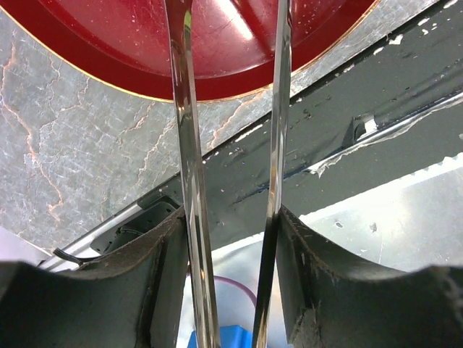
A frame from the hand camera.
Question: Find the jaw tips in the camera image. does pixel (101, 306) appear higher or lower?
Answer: lower

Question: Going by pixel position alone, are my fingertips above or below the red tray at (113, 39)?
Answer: below

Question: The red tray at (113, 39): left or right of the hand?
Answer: left

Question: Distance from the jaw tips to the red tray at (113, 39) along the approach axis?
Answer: 14 cm

